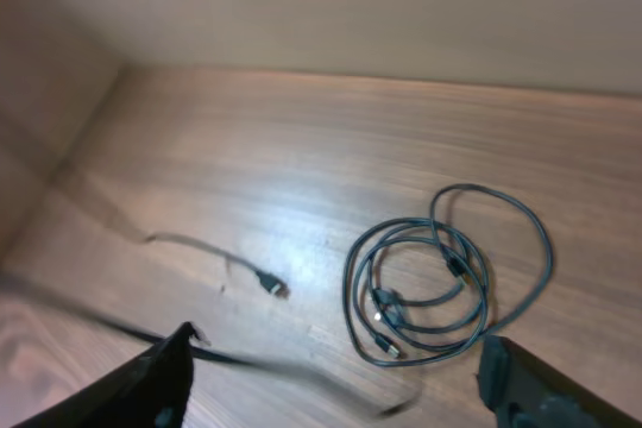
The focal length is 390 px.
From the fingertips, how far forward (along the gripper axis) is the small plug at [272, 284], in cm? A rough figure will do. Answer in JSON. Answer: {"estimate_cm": 36}
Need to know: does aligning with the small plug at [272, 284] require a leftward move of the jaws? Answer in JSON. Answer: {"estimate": true}
